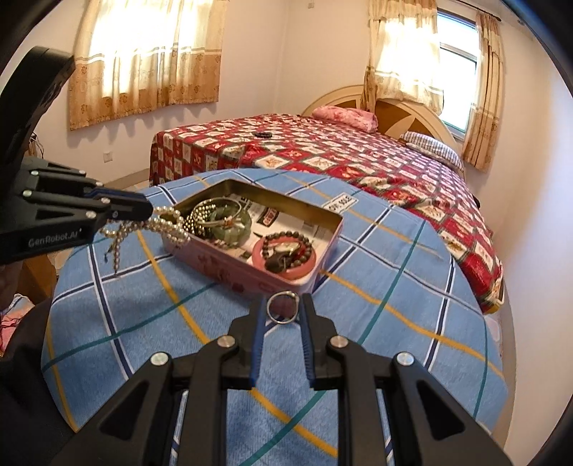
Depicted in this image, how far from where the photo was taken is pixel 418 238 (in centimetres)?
32.3

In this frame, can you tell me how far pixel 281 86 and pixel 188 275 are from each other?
2962mm

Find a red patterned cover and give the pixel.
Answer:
[358,158]

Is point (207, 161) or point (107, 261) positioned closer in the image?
point (107, 261)

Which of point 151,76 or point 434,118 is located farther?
point 434,118

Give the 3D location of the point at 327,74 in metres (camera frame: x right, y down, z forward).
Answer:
(0.545, -1.956, 1.925)

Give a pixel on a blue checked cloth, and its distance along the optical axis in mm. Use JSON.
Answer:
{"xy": [376, 287], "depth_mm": 243}

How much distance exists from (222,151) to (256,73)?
7.129 feet

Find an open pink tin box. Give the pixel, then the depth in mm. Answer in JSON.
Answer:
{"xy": [229, 272], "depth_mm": 212}

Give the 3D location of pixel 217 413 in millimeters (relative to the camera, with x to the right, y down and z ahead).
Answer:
(-17, 45, 44)

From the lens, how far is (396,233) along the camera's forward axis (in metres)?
0.335

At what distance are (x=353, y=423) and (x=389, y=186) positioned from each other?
0.597m

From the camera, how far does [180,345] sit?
16.7cm

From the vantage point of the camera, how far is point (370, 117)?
1.765 metres

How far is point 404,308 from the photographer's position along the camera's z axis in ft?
0.709

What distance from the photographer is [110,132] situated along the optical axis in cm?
125.5

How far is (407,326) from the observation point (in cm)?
19.7

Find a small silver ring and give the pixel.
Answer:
(283, 308)

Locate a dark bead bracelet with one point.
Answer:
(287, 238)

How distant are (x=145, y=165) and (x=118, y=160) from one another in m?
0.312

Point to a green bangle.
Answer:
(233, 224)

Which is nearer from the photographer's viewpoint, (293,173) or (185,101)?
(293,173)

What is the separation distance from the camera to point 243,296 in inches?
8.69
